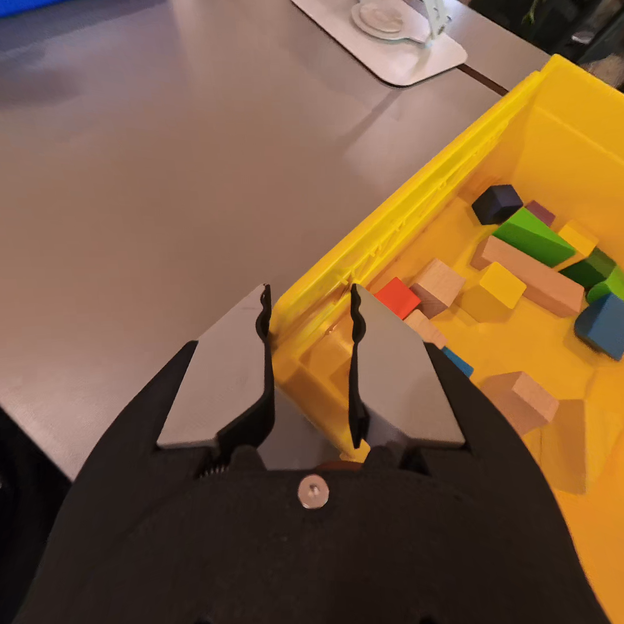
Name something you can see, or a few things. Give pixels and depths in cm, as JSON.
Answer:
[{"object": "yellow box", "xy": [388, 236], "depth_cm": 15.1}, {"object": "plain wood block", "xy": [435, 290], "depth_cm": 19.3}]

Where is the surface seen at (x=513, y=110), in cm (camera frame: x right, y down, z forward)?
(14.9, -14.8, 19.2)

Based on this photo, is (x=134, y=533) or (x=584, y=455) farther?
(x=584, y=455)

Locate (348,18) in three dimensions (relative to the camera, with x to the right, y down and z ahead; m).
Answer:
(0.049, -0.394, 0.351)

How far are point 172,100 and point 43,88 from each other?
10.9 cm

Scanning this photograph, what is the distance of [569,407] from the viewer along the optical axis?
0.587ft

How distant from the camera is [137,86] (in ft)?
0.839

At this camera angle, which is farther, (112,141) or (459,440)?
(112,141)

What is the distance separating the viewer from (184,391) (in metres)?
0.074

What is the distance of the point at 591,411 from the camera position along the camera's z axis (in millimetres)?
170

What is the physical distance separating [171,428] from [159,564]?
28mm

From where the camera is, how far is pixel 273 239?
0.218 m

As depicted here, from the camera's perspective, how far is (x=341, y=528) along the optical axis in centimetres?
4.5

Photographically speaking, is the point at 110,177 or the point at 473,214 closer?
the point at 110,177

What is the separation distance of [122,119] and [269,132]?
13.3 cm

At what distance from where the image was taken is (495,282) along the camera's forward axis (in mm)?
198

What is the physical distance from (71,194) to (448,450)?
0.955 ft

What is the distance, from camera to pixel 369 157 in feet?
0.881
